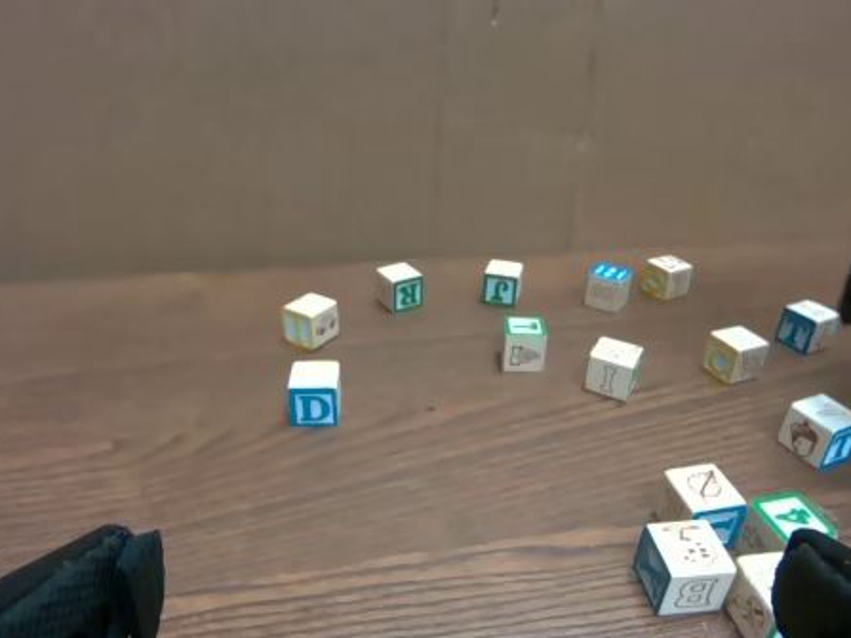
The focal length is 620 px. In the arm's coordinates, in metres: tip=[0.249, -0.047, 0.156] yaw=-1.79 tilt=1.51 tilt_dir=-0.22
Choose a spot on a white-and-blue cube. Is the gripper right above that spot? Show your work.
White-and-blue cube: pixel (315, 383)
Going straight down, the gripper lands: below the picture
Gap right in the picture ~ -0.074 m
Gap up in the picture ~ 0.250 m
Picture right, in the arm's axes = (cos(yaw), sin(yaw)) = (cos(-1.79), sin(-1.79)) = (-0.217, -0.976)
Picture up, in the arm's axes = (-sin(yaw), cos(yaw)) = (0.976, -0.217)
Move = gap right * picture right + gap up * picture up = -0.074 * (-0.217, -0.976) + 0.250 * (0.976, -0.217) = (0.260, 0.018) m
Target = tip + move = (0.249, -0.047) + (0.260, 0.018) = (0.509, -0.029) m
Length of the move = sqrt(0.260**2 + 0.018**2) = 0.261 m
Lined up (within 0.02 m)? 0.261 >= 0.02, so no
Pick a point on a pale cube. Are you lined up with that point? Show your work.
Pale cube: pixel (311, 313)
Going straight down, the gripper lands: below the picture
Gap right in the picture ~ -0.095 m
Gap up in the picture ~ 0.342 m
Picture right, in the arm's axes = (cos(yaw), sin(yaw)) = (cos(-1.79), sin(-1.79)) = (-0.217, -0.976)
Picture up, in the arm's axes = (-sin(yaw), cos(yaw)) = (0.976, -0.217)
Move = gap right * picture right + gap up * picture up = -0.095 * (-0.217, -0.976) + 0.342 * (0.976, -0.217) = (0.354, 0.019) m
Target = tip + move = (0.249, -0.047) + (0.354, 0.019) = (0.603, -0.028) m
Length of the move = sqrt(0.354**2 + 0.019**2) = 0.355 m
Lined up (within 0.02 m)? 0.355 >= 0.02, so no
